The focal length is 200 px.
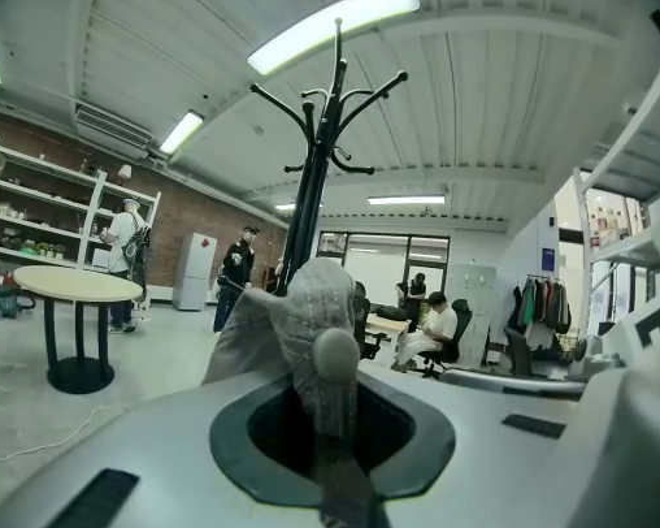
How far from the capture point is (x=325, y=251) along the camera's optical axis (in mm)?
4851

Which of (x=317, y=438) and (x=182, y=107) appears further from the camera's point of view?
(x=182, y=107)

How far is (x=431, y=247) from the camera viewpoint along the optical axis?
376.1 cm

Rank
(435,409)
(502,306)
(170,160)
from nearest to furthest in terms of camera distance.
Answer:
1. (435,409)
2. (170,160)
3. (502,306)

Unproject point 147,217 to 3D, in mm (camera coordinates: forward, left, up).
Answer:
(2411, 2946, 772)

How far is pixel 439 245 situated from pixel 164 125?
516.5cm

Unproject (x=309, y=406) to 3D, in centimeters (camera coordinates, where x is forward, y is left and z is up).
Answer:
(7.4, 0.8, -6.2)

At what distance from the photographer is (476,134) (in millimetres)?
1586

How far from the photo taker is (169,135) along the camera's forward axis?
1769 mm

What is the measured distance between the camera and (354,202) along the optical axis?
386.2 cm

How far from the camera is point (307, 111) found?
28.6 centimetres

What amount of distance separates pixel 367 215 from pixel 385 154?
6.869ft

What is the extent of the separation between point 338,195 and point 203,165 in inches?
105.56

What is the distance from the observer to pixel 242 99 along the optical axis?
148.2cm

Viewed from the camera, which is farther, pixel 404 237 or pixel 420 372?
pixel 404 237

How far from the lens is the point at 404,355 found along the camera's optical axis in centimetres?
214.2

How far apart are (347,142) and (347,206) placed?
74.30 inches

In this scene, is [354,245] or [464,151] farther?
[354,245]

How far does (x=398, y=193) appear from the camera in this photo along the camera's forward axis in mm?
3177

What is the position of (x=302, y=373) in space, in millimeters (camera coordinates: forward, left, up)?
(76, 12, -47)

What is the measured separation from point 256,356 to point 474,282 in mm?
3924

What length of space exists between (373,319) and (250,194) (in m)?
3.67

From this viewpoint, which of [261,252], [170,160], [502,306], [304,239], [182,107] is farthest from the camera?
[261,252]
